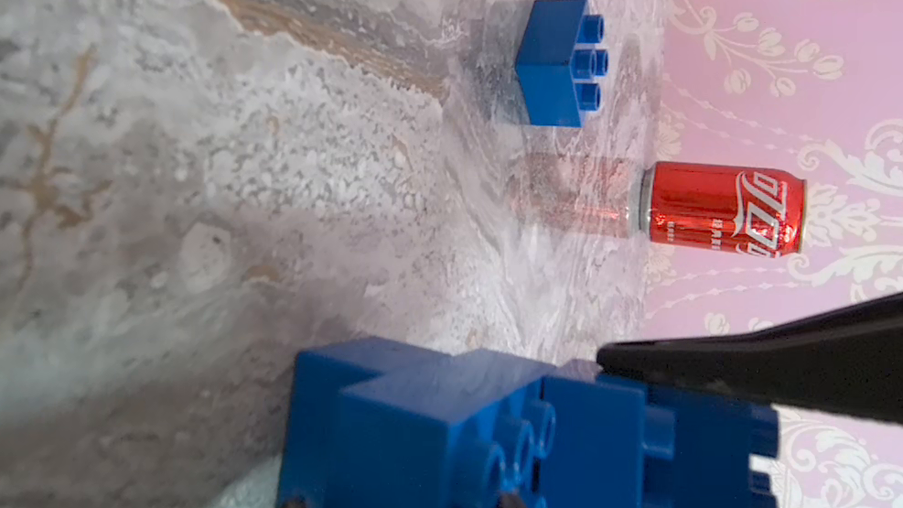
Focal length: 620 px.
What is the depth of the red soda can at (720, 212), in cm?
46.7
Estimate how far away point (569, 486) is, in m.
0.121
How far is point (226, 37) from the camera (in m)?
0.095
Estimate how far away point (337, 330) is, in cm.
12.9
